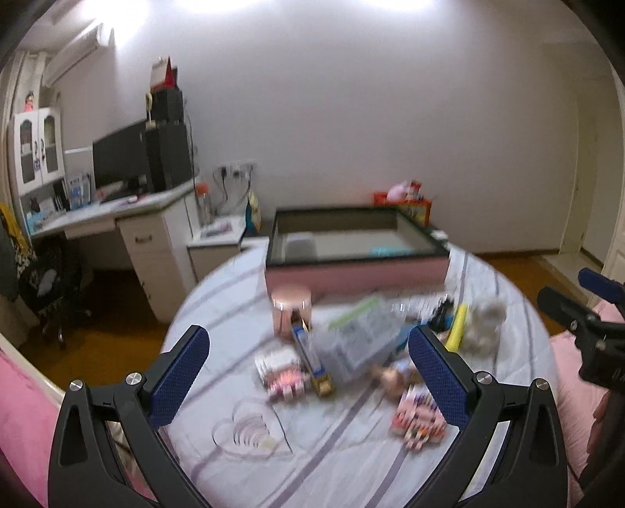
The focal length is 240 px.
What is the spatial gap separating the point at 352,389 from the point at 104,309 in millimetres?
1926

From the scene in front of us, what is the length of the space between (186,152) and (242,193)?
0.438m

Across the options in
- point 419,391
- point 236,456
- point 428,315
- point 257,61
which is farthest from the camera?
point 257,61

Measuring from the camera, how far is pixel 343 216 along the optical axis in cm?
51.9

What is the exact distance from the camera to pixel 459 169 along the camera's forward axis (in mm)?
1387

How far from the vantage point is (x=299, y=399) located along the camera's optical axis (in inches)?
7.62

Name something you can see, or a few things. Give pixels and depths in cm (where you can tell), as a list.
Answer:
- clear plastic package (359, 340)
- striped bedsheet (336, 449): 14.7 cm
- long blue-and-white box (311, 360): 21.5 cm
- white desk (117, 219): 90.5 cm
- pink round tin (291, 309): 24.8 cm
- chair (47, 289)

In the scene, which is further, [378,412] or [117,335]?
[117,335]

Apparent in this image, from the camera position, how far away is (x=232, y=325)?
0.282 meters

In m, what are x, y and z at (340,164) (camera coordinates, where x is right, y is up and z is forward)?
(0.200, 0.562, 1.369)

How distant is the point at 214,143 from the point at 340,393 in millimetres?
1465

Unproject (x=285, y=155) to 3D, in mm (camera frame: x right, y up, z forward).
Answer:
(-126, 603, 1330)

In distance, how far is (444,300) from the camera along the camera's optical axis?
0.298 metres

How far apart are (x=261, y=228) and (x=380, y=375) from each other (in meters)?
1.260

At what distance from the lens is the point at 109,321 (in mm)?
1204

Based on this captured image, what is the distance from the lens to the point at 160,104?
883mm

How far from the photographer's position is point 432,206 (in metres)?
1.517

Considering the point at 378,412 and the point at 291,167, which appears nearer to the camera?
the point at 378,412
